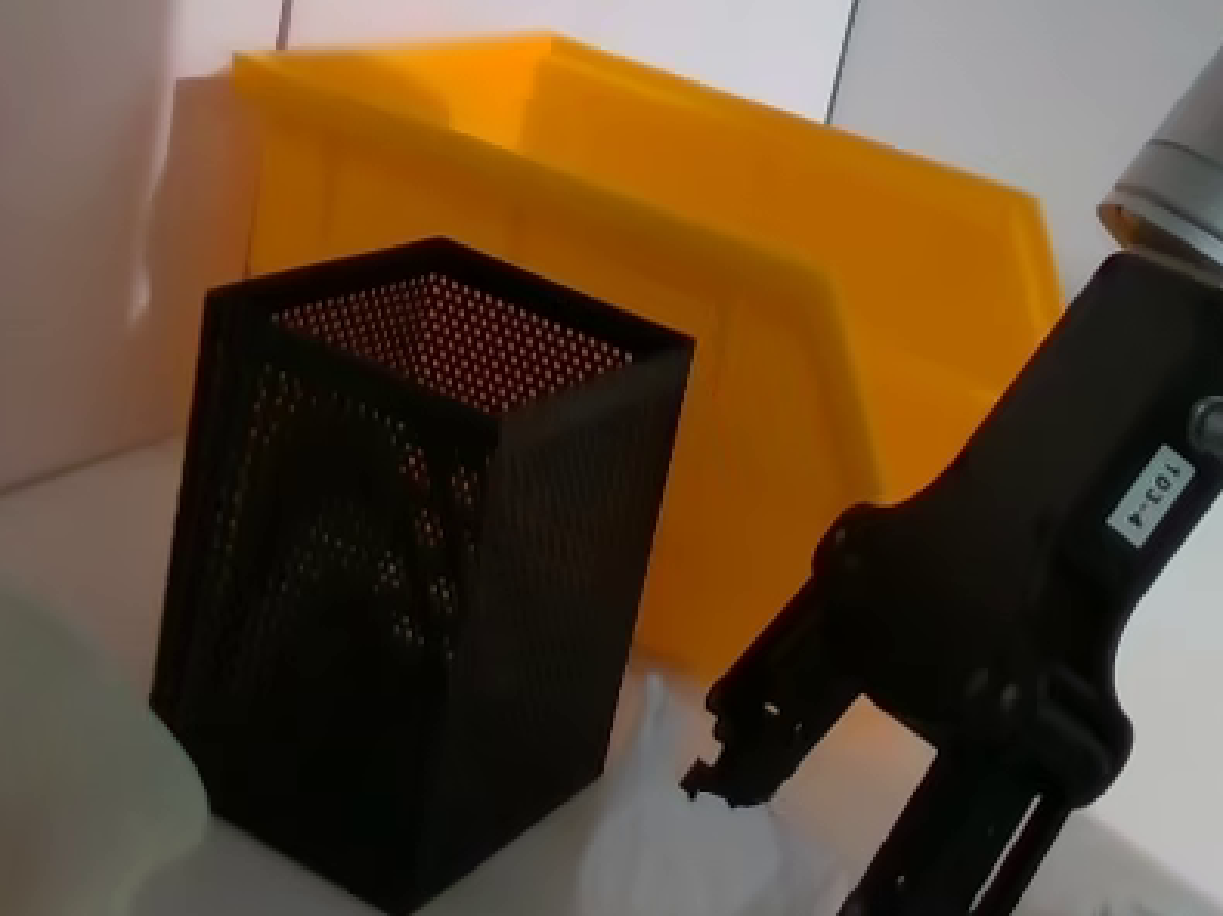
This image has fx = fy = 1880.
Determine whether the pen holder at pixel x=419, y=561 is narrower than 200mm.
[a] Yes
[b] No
[a] Yes
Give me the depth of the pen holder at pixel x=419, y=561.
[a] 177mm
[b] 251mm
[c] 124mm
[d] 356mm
[d] 356mm
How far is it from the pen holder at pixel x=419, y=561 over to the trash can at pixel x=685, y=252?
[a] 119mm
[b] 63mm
[a] 119mm
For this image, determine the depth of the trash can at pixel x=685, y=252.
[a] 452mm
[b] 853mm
[a] 452mm
